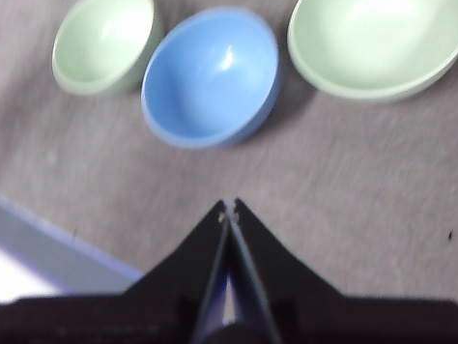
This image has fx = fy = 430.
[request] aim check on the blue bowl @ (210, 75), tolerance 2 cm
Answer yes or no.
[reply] no
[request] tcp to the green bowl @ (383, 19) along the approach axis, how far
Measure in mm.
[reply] 281
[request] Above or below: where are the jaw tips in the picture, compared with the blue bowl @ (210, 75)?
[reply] below
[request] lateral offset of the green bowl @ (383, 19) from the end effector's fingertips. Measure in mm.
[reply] right: 137
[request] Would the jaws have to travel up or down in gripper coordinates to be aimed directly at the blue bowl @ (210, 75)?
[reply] down
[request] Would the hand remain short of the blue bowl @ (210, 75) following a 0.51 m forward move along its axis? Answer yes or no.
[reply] no
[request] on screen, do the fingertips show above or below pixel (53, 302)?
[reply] above
